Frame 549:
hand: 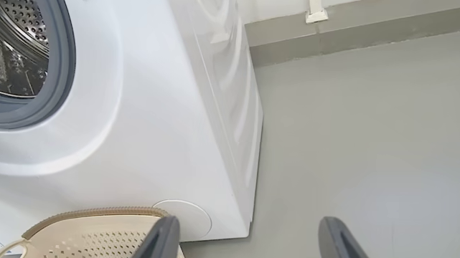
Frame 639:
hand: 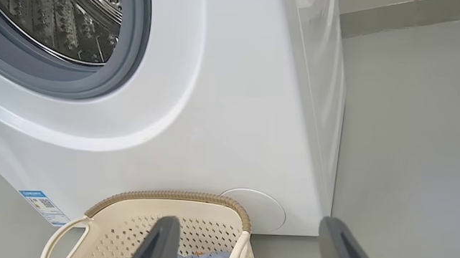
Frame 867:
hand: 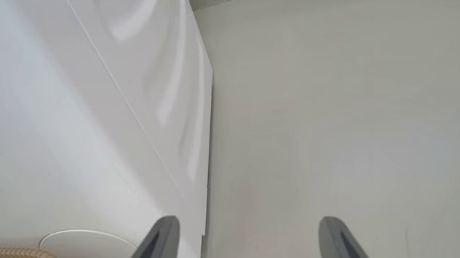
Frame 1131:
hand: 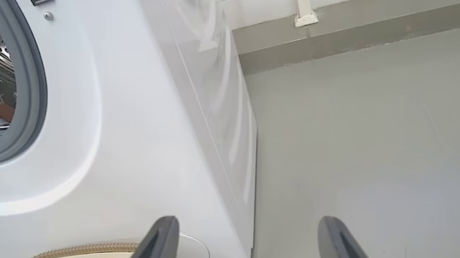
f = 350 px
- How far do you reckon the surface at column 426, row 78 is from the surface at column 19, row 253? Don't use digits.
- ninety-three centimetres
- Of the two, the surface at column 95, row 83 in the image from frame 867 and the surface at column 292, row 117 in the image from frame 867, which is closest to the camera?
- the surface at column 95, row 83 in the image from frame 867
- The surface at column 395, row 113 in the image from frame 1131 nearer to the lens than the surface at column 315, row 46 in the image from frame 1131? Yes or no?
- yes
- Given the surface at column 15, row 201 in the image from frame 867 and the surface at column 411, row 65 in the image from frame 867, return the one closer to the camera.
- the surface at column 15, row 201 in the image from frame 867
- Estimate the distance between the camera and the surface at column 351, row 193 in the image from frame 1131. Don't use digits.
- sixty-three centimetres
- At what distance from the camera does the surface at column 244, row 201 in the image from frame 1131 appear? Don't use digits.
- fifty-seven centimetres
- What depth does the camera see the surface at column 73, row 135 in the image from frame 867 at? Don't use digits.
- twenty-six centimetres
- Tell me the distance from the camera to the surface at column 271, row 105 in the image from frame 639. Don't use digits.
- thirty-nine centimetres
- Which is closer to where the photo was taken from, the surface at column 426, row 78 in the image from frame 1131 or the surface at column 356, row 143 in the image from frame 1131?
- the surface at column 356, row 143 in the image from frame 1131
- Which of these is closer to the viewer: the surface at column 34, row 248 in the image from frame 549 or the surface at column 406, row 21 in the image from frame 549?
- the surface at column 34, row 248 in the image from frame 549
